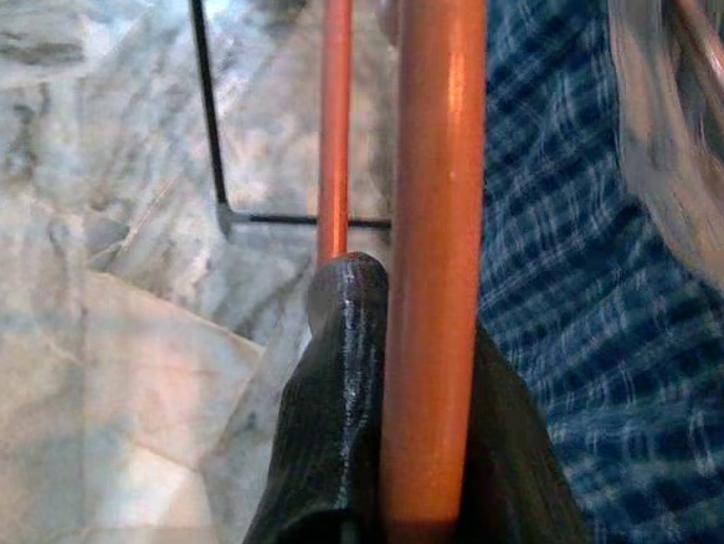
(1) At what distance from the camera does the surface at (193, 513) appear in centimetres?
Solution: Measured from the camera, the surface at (193, 513) is 68.4 centimetres away.
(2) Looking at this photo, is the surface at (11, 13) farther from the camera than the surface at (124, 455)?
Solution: Yep.
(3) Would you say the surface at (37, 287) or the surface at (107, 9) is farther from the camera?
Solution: Between the surface at (37, 287) and the surface at (107, 9), the object deeper in the scene is the surface at (107, 9).
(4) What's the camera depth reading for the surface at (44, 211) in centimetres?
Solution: Looking through the camera, the surface at (44, 211) is about 84.9 centimetres away.
